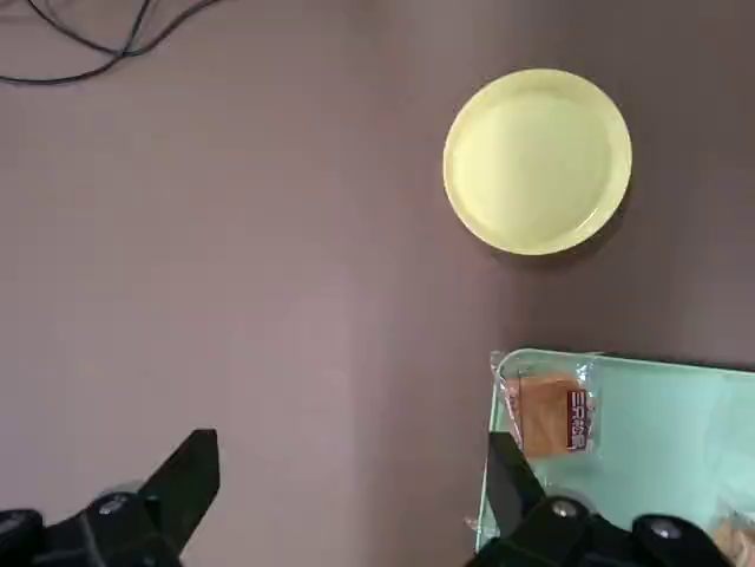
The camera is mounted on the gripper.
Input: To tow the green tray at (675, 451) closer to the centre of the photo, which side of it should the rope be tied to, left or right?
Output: left
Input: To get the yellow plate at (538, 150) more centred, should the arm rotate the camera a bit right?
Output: yes
